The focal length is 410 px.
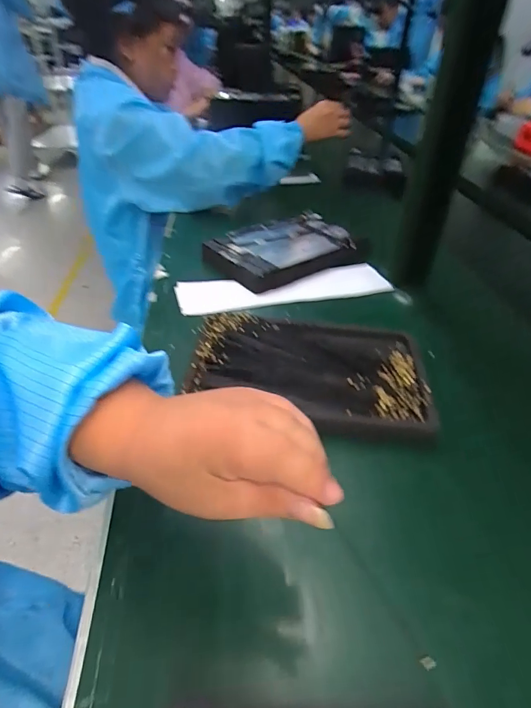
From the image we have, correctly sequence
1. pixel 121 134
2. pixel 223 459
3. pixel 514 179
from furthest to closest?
pixel 514 179, pixel 121 134, pixel 223 459

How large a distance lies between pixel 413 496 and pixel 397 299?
0.311 metres

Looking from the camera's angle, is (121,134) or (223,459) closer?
(223,459)

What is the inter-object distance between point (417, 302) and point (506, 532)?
33.6 cm

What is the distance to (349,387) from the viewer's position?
0.411m

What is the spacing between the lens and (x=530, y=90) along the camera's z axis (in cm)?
135.9

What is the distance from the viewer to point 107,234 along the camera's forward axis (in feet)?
3.008

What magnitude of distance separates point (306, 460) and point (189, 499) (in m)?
0.065

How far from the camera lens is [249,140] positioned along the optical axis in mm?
745

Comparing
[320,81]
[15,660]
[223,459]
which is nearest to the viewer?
[223,459]

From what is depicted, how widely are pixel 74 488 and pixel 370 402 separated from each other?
10.60 inches

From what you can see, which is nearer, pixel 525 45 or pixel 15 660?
pixel 15 660

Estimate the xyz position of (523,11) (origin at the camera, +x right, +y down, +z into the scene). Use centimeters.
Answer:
(69.1, -91.9, 108.8)

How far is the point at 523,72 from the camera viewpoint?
1.296 meters

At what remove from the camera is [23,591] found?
33.7 centimetres

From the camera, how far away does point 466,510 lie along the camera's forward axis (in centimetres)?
32.0

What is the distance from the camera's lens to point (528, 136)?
1.058m

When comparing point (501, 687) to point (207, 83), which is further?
point (207, 83)

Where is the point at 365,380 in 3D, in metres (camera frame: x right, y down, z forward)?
(0.102, 0.027, 0.412)

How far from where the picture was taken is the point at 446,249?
0.821 meters

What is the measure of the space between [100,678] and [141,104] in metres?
0.887

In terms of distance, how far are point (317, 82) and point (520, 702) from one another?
2.827 metres

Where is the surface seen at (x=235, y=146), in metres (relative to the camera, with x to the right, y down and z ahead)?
(-0.054, -0.380, 0.744)
